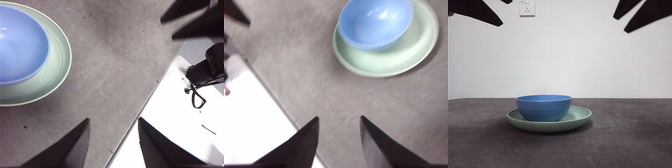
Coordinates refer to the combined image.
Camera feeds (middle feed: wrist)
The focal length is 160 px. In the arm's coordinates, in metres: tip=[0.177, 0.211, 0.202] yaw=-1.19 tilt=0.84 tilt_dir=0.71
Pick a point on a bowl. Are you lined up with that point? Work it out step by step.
Bowl: at (376, 22)
Spot straight below the gripper: (373, 139)
Gap right in the image ≈ 0.028 m
Gap up in the image ≈ 0.241 m
Image right, in the arm's axes = (cos(yaw), sin(yaw)) = (cos(-1.19), sin(-1.19)) = (0.372, -0.928)
Image up, in the arm's axes = (-sin(yaw), cos(yaw)) = (0.928, 0.372)
Move = gap right * image right + gap up * image up = 0.028 * (0.372, -0.928) + 0.241 * (0.928, 0.372) = (0.234, 0.064) m
New position = tip + move = (0.177, 0.211) + (0.234, 0.064) = (0.411, 0.275) m
Distance to move = sqrt(0.234^2 + 0.064^2) = 0.243 m
Lined up (within 0.02 m)? 0.243 >= 0.02, so no
